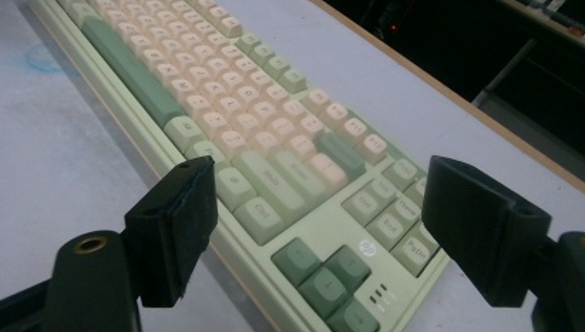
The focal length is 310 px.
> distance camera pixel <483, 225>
75 mm
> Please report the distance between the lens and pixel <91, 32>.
221 mm
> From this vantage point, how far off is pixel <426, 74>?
511 mm
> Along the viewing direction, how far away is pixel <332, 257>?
158 mm
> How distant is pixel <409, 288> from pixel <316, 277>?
54 mm
